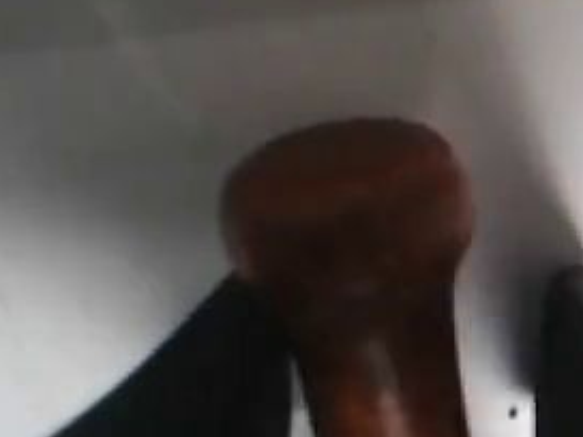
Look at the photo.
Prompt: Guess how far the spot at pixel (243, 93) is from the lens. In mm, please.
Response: I'd say 111 millimeters.

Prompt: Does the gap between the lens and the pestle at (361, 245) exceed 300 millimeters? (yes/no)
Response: No.

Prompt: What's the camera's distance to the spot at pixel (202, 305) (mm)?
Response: I'd estimate 106 millimeters.

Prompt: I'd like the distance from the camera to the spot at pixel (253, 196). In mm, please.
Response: Roughly 110 millimeters.

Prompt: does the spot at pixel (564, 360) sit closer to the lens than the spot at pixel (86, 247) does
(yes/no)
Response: Yes.

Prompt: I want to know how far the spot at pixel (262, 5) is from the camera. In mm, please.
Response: I'd say 107 millimeters.

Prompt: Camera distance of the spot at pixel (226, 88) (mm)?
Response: I'd say 111 millimeters.

